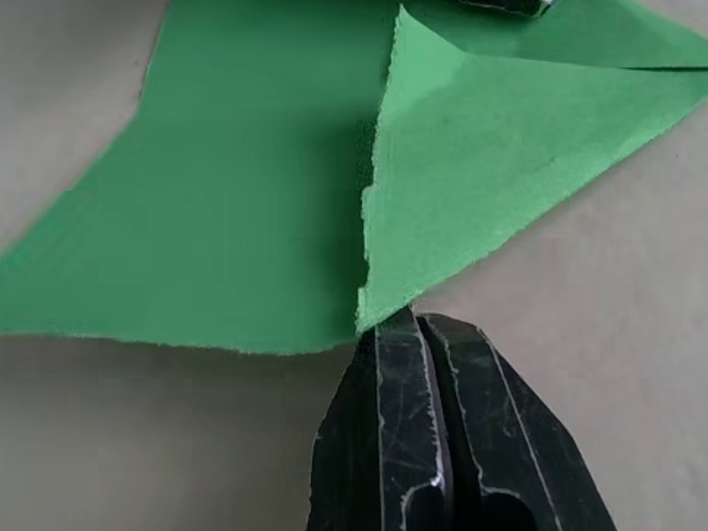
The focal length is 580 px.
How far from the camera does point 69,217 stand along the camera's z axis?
0.415 feet

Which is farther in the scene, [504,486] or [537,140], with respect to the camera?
[537,140]

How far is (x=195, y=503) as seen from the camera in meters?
0.093

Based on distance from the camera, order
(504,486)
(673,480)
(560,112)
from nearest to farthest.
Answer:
1. (504,486)
2. (673,480)
3. (560,112)

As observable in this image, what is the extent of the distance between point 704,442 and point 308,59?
0.378 feet

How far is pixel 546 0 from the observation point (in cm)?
12.9

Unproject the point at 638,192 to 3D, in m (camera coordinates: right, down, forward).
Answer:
(0.057, -0.015, 0.112)

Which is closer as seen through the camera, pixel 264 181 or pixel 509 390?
pixel 509 390

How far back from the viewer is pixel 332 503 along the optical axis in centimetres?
6.1

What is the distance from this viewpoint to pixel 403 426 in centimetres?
6.3

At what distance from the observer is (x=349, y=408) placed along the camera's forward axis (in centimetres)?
6.9

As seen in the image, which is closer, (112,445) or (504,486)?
(504,486)

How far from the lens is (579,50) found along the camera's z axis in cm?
12.8

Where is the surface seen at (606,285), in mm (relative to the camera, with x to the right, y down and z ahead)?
(47, 4, 106)

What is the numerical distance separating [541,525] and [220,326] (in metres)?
0.061

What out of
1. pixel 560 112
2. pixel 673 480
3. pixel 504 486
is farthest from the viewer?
pixel 560 112

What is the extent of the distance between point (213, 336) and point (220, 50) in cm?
8.7

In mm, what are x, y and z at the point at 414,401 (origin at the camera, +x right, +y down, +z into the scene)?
(7, 16, 66)

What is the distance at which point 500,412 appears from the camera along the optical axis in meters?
0.065

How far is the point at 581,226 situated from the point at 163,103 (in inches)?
4.09

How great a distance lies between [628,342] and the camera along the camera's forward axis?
0.101m

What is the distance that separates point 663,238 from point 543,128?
3.2cm
